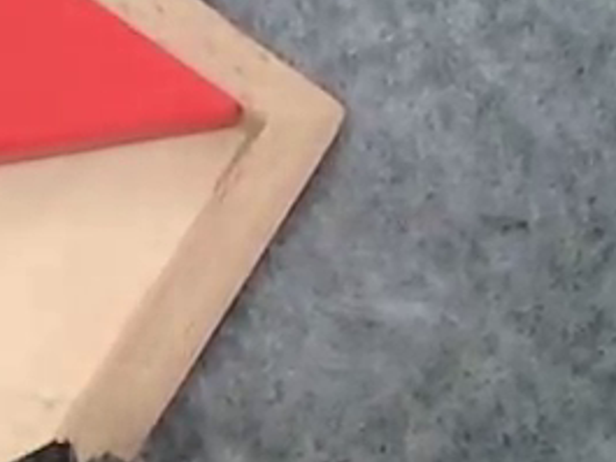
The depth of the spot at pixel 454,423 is 17 centimeters.
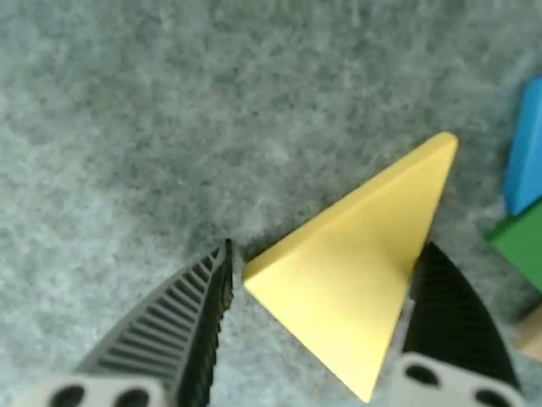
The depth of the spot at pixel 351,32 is 9 centimeters.
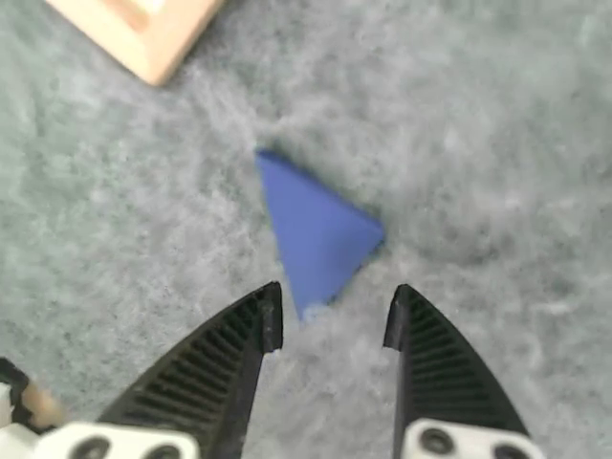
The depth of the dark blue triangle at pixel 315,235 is 14 centimeters.
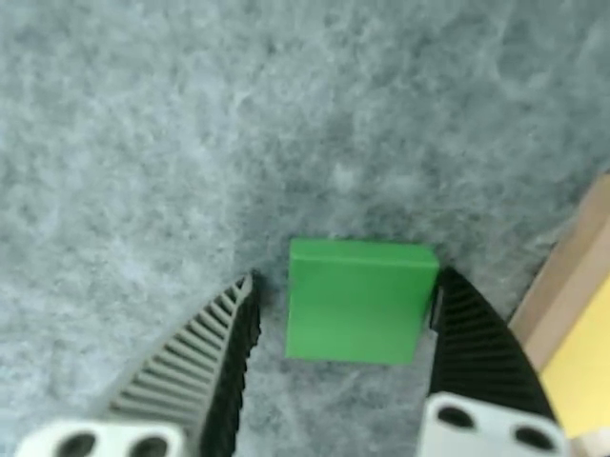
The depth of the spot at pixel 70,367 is 13 centimeters.
